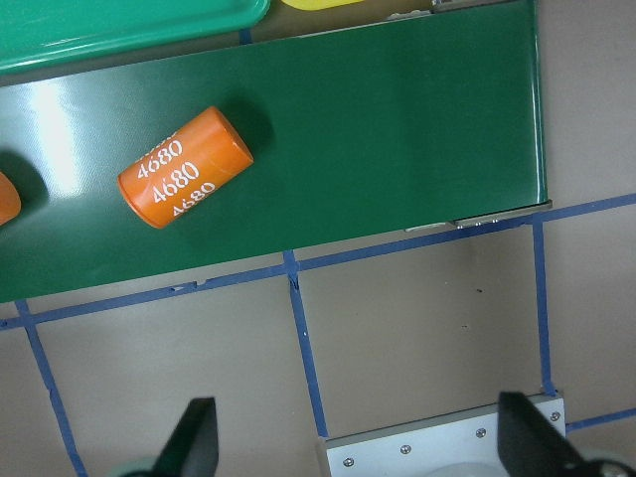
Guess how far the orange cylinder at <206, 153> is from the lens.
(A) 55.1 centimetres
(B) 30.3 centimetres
(B) 30.3 centimetres
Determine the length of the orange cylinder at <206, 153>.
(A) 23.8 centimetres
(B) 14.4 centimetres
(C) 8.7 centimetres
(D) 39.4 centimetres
(C) 8.7 centimetres
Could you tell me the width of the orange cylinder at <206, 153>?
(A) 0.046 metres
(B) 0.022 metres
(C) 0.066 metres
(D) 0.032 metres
(A) 0.046 metres
